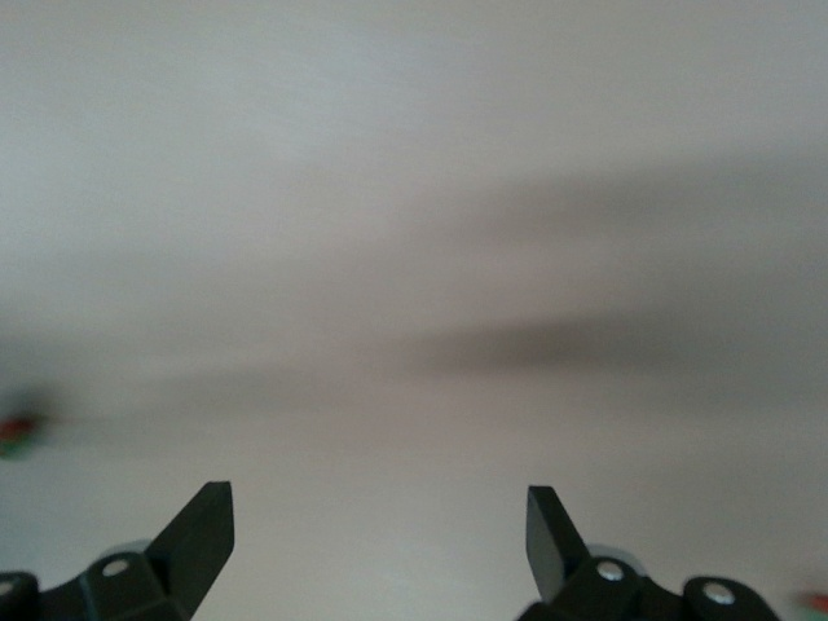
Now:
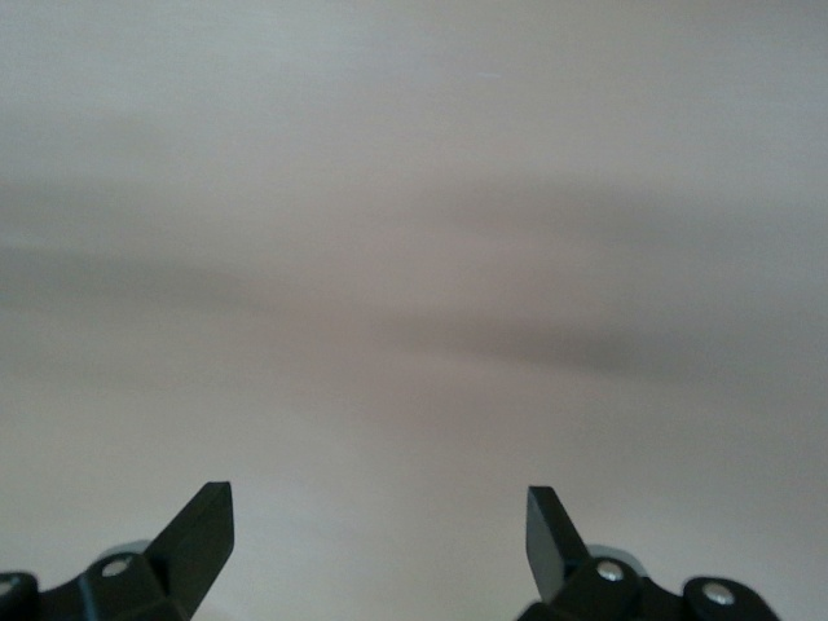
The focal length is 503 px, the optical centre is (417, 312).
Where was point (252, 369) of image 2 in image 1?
[466, 436]
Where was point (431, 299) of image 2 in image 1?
[690, 303]
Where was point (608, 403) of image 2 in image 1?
out of view
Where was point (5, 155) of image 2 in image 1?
[156, 246]
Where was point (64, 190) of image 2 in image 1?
[222, 271]
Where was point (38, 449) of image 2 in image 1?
[225, 571]
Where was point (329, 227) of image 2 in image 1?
[546, 240]
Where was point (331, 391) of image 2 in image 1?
[568, 444]
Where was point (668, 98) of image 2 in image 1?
out of view
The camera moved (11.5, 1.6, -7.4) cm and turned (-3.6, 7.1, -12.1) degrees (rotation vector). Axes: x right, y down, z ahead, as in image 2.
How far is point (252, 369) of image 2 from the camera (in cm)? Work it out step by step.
Same point in image 1: (466, 436)
Lens distortion: small
With the camera's turn undone = (466, 436) rotated by (3.6, -7.1, 12.1) degrees = (380, 404)
Parallax in x = 380 - 252 = 128 px
Pixels from centre = 380 - 417 = -37 px
Depth = (focal length * move right - pixels from centre * move ahead) / parallax = (503 * 11.5 - (-37) * (-7.4)) / 128 = (5784.5 - 273.8) / 128 = 5510.7 / 128 = 43.1 cm
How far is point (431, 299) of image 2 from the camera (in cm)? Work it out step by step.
Same point in image 1: (690, 303)
Lens distortion: small
With the camera's turn undone = (690, 303) rotated by (3.6, -7.1, 12.1) degrees = (614, 321)
Parallax in x = 614 - 431 = 183 px
Pixels from centre = 614 - 417 = 197 px
Depth = (focal length * move right - pixels from centre * move ahead) / parallax = (503 * 11.5 - 197 * (-7.4)) / 183 = (5784.5 - (-1457.8)) / 183 = 7242.3 / 183 = 39.6 cm
